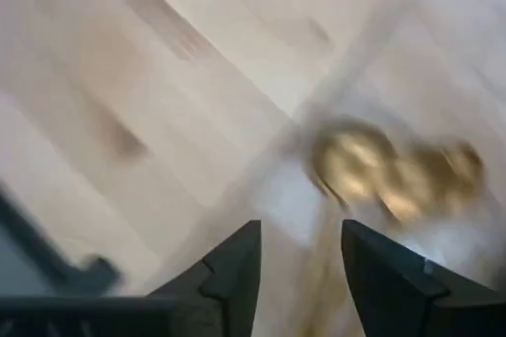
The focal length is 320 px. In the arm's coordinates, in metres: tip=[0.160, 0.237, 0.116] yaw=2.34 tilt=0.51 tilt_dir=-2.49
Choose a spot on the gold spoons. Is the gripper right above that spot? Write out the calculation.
Gold spoons: pixel (391, 176)
Where the gripper would land: (276, 227)
Gap right in the image: about 0.086 m
Gap up in the image: about 0.038 m
Image right, in the arm's axes = (cos(yaw), sin(yaw)) = (cos(2.34), sin(2.34)) = (-0.696, 0.718)
Image up, in the arm's axes = (-sin(yaw), cos(yaw)) = (-0.718, -0.696)
Move = gap right * image right + gap up * image up = 0.086 * (-0.696, 0.718) + 0.038 * (-0.718, -0.696) = (-0.087, 0.035) m
New position = tip + move = (0.160, 0.237) + (-0.087, 0.035) = (0.073, 0.272) m
Distance to move = sqrt((-0.087)^2 + 0.035^2) = 0.094 m
Lined up (within 0.02 m)? 0.094 >= 0.02, so no
